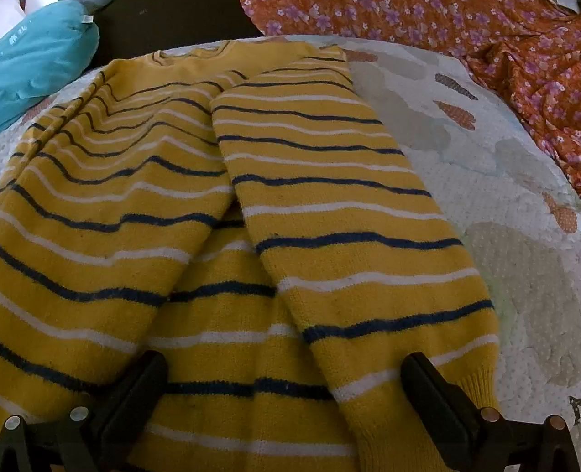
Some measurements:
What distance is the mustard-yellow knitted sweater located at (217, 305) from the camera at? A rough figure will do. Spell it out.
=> eleven centimetres
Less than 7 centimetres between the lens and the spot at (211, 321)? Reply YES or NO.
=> NO
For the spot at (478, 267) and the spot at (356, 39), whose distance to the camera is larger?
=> the spot at (356, 39)
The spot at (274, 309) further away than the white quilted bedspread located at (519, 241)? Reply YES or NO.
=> NO
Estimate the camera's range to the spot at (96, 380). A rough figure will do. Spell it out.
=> seven centimetres
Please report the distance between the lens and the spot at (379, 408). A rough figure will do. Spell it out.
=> eight centimetres
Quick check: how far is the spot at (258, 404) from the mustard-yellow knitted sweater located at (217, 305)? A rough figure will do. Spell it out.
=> four centimetres
